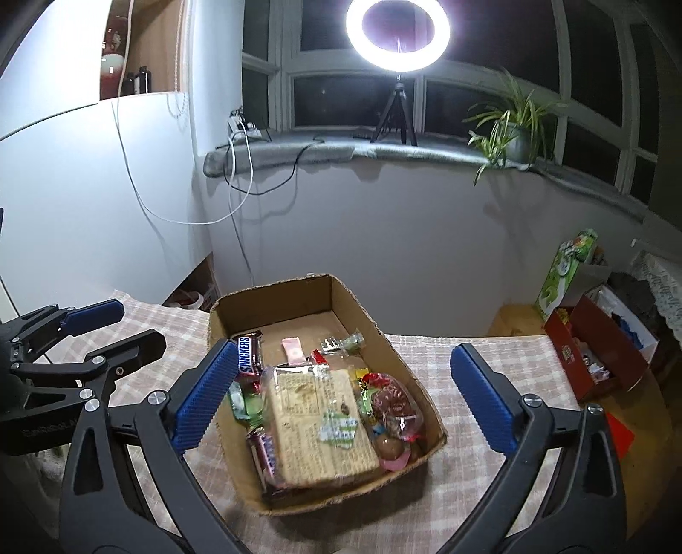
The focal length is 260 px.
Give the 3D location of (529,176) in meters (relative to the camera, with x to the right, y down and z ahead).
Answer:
(0.479, -0.239, 0.519)

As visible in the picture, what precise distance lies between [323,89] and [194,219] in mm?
955

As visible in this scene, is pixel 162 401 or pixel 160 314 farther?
pixel 160 314

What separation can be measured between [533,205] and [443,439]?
2.170ft

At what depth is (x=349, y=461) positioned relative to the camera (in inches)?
6.49

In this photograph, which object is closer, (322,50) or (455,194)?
(455,194)

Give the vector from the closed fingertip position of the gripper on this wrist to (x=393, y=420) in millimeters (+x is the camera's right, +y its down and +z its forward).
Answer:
(40, 87, 56)

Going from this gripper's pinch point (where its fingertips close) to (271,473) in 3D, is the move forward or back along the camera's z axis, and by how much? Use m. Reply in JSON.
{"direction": "forward", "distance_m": 0.032}

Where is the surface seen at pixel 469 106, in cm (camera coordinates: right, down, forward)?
(64.2, -82.7, 103.3)

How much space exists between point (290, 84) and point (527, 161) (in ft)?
3.83

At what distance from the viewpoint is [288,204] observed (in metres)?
0.67

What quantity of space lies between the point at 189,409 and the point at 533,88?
1.69 metres

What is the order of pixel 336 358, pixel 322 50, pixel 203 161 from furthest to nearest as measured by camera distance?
pixel 322 50 > pixel 203 161 > pixel 336 358

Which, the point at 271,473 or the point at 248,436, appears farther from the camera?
the point at 248,436

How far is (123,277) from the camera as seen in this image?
16.62 inches

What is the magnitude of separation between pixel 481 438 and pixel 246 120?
3.193 feet

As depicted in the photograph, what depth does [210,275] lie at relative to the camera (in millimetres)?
821

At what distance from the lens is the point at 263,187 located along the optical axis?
2.128 ft

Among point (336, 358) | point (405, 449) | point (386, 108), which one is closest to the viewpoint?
point (405, 449)

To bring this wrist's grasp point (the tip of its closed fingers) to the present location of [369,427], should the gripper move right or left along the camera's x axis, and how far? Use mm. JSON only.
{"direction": "right", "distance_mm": 23}

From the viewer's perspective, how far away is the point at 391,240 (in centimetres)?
67.6

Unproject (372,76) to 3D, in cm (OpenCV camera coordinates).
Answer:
(15.0, -95.8, 104.4)

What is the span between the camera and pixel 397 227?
0.66 meters

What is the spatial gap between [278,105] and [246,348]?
1272mm

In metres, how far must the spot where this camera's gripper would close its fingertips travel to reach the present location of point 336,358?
0.18

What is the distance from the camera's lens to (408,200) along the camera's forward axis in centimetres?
61.6

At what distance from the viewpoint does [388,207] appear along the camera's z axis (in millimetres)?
633
